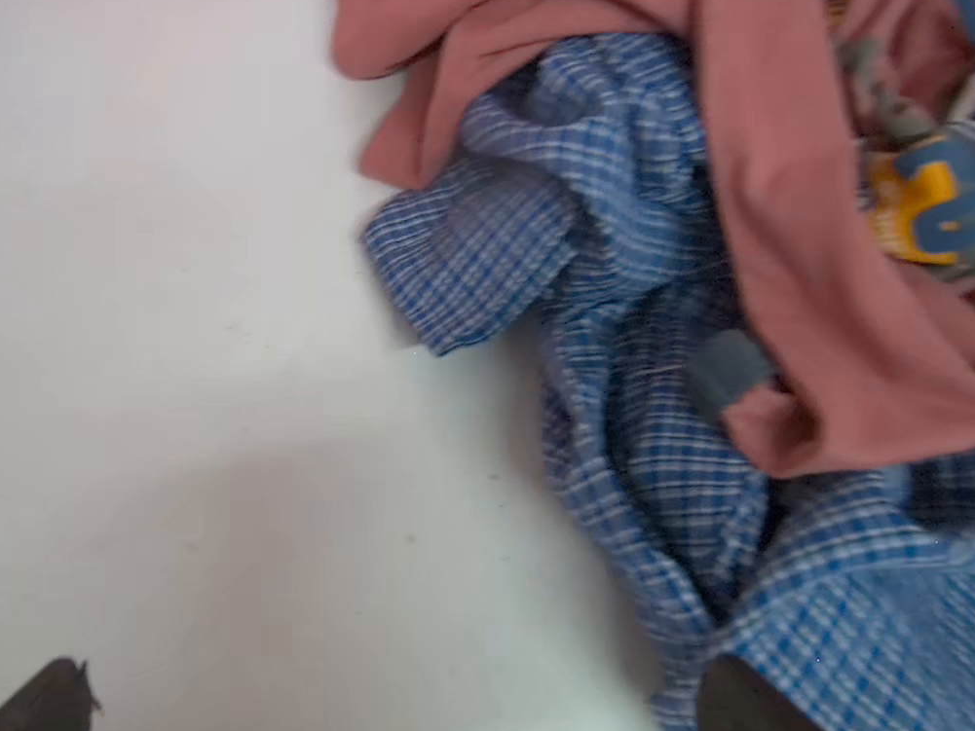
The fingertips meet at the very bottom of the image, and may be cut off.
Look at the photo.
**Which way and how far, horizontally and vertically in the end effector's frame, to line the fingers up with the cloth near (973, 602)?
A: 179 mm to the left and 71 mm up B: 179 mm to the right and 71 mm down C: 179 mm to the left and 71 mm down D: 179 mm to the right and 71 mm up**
B: 179 mm to the right and 71 mm down

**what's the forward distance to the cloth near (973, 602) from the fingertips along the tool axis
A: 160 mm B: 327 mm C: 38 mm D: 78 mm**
D: 78 mm

